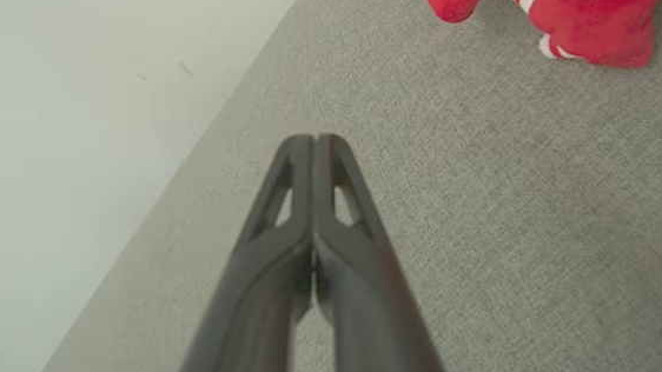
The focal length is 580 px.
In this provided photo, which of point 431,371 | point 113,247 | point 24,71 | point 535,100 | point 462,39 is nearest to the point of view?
point 431,371

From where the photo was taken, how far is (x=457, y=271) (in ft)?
0.660

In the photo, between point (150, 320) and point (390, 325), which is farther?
point (150, 320)

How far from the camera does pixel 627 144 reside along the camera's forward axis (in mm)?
164

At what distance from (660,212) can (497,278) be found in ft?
0.174

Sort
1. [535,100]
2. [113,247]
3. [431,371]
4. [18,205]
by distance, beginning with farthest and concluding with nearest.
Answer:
[113,247], [18,205], [535,100], [431,371]

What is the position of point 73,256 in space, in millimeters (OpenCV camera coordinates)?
(-341, 91, 791)

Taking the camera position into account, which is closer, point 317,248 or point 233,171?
point 317,248

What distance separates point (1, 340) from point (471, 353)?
2.892 ft

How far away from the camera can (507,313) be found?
182mm

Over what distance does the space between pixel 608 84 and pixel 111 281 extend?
1.600ft

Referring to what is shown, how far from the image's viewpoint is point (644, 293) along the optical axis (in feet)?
0.496

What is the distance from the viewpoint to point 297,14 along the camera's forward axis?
406 mm

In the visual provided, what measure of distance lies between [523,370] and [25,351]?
90.7cm

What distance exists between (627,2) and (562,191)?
58mm

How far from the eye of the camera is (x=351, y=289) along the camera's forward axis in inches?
2.89

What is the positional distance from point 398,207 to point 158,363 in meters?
0.211

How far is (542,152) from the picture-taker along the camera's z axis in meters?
0.186

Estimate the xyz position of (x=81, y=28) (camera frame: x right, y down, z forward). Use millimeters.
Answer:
(-258, -162, 582)

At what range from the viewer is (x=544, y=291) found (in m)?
0.174

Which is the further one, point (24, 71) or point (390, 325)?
point (24, 71)

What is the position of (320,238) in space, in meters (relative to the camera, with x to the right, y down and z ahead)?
(-0.001, 0.007, 0.080)

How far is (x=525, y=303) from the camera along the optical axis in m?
0.178
